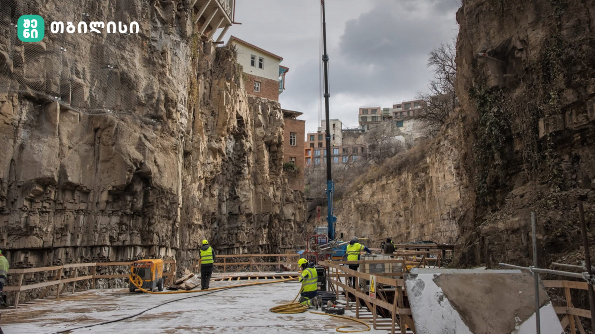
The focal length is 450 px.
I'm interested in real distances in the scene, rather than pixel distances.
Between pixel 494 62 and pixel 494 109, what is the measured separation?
1578 mm

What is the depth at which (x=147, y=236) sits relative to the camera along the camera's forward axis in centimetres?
1819

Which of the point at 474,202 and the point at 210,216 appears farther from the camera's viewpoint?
the point at 210,216

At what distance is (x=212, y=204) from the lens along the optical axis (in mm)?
30266

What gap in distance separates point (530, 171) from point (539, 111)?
1.77m

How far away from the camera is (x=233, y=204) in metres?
34.5

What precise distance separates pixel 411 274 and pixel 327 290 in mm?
9823

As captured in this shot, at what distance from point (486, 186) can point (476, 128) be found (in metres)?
2.13

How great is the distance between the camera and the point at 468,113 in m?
16.7

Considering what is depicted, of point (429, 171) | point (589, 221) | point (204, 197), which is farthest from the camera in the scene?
point (429, 171)

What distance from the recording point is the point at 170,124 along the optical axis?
19859 mm

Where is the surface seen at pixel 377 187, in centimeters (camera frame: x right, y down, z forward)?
(887, 222, 5041)

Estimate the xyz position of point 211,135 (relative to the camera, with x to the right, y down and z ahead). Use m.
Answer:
(-5.47, -2.01, 29.09)

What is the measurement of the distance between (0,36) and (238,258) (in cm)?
2234

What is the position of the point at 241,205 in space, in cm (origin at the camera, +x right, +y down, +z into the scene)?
(-429, 293, 3472)

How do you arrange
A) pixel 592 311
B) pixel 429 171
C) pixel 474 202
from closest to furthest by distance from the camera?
pixel 592 311, pixel 474 202, pixel 429 171

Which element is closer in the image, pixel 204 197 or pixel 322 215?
pixel 204 197

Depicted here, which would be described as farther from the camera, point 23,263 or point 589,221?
point 23,263

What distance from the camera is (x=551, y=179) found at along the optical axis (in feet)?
40.4

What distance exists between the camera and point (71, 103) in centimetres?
1652

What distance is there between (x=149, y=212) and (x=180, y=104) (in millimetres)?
5564

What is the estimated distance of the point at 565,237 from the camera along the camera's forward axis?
1124cm

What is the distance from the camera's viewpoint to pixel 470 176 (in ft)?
55.1
